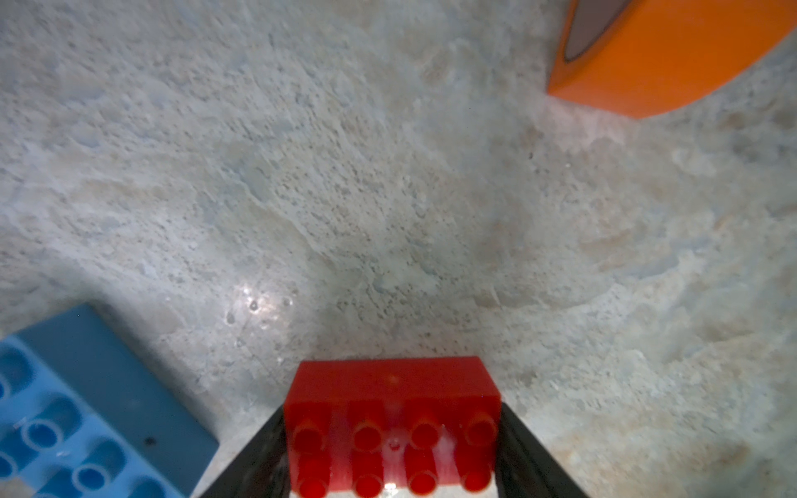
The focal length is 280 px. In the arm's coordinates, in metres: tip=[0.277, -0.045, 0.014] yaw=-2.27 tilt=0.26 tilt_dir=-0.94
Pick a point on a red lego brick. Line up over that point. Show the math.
Red lego brick: pixel (392, 414)
Spot straight below the gripper: (393, 412)
Offset right in the image ≈ -0.001 m
Offset up in the image ≈ 0.010 m
Image right, in the arm's axes = (cos(yaw), sin(yaw)) = (cos(-2.27), sin(-2.27)) = (-0.644, -0.765)
Image up, in the arm's axes = (-sin(yaw), cos(yaw)) = (0.765, -0.644)
Move = offset right * image right + offset up * image up = -0.001 * (-0.644, -0.765) + 0.010 * (0.765, -0.644) = (0.008, -0.006) m
Goal = tip + move = (0.277, -0.045) + (0.008, -0.006) = (0.285, -0.051) m
Length of the move = sqrt(0.008^2 + (-0.006)^2) = 0.010 m
Already lined up (within 0.02 m)? 0.010 < 0.02, so yes
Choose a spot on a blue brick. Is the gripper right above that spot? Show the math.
Blue brick: pixel (86, 409)
Spot straight below the gripper: (393, 412)
Offset right in the image ≈ -0.088 m
Offset up in the image ≈ 0.013 m
Image right, in the arm's axes = (cos(yaw), sin(yaw)) = (cos(-2.27), sin(-2.27)) = (-0.644, -0.765)
Image up, in the arm's axes = (-sin(yaw), cos(yaw)) = (0.765, -0.644)
Move = offset right * image right + offset up * image up = -0.088 * (-0.644, -0.765) + 0.013 * (0.765, -0.644) = (0.067, 0.059) m
Goal = tip + move = (0.277, -0.045) + (0.067, 0.059) = (0.344, 0.014) m
Length of the move = sqrt(0.067^2 + 0.059^2) = 0.089 m
Lined up (within 0.02 m)? 0.089 >= 0.02, so no
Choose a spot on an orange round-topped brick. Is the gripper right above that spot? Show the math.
Orange round-topped brick: pixel (673, 52)
Spot straight below the gripper: (393, 412)
Offset right in the image ≈ 0.061 m
Offset up in the image ≈ 0.097 m
Image right, in the arm's axes = (cos(yaw), sin(yaw)) = (cos(-2.27), sin(-2.27)) = (-0.644, -0.765)
Image up, in the arm's axes = (-sin(yaw), cos(yaw)) = (0.765, -0.644)
Move = offset right * image right + offset up * image up = 0.061 * (-0.644, -0.765) + 0.097 * (0.765, -0.644) = (0.035, -0.109) m
Goal = tip + move = (0.277, -0.045) + (0.035, -0.109) = (0.312, -0.154) m
Length of the move = sqrt(0.035^2 + (-0.109)^2) = 0.114 m
Lined up (within 0.02 m)? 0.114 >= 0.02, so no
